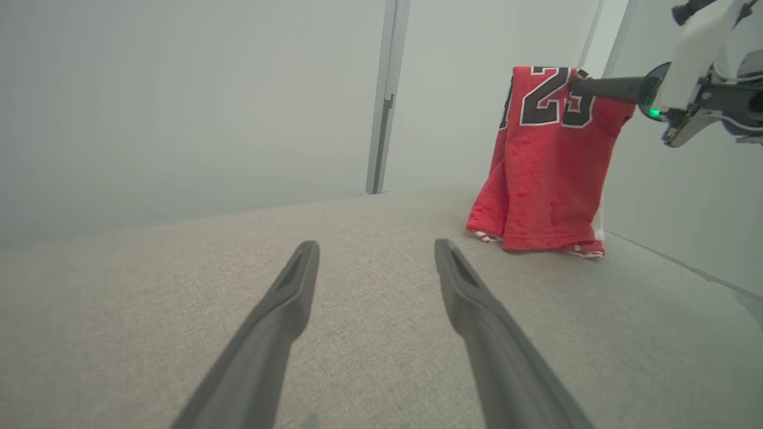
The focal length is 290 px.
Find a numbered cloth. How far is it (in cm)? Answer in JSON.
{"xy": [536, 204], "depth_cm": 33.1}
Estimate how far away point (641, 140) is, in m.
1.026
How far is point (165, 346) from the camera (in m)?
0.167
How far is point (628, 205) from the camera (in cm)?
109.4
